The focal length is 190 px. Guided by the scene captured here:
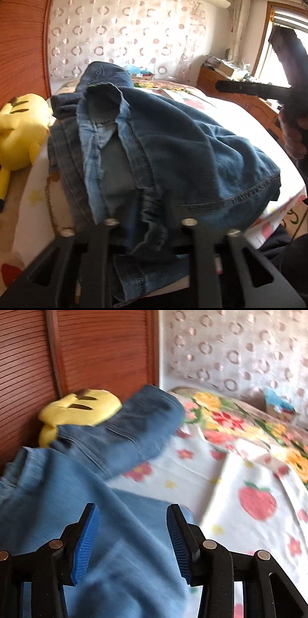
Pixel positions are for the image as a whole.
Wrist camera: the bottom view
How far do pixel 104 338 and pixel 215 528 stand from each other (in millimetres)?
1007

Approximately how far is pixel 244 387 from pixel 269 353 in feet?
1.574

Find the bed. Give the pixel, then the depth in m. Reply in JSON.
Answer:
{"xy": [272, 527], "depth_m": 0.245}

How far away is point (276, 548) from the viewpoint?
0.217 m

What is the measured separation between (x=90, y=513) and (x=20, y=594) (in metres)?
0.059

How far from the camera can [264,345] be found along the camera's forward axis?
1386 millimetres

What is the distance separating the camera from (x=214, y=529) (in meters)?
0.240

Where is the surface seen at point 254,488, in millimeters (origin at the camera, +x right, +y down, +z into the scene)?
(175, 41, 308)

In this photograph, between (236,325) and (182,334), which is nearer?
(236,325)

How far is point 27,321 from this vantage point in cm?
49.3

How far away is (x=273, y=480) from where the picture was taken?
0.329 metres

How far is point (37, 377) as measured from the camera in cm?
67.0

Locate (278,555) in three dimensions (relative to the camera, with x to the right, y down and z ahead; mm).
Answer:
(175, 123, 208)

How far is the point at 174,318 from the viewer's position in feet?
5.671

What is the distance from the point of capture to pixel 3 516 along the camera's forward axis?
0.178m

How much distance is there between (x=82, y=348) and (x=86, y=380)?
0.173m

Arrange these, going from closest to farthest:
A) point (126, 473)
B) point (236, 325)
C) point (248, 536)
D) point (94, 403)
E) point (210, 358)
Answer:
point (248, 536) < point (126, 473) < point (94, 403) < point (236, 325) < point (210, 358)
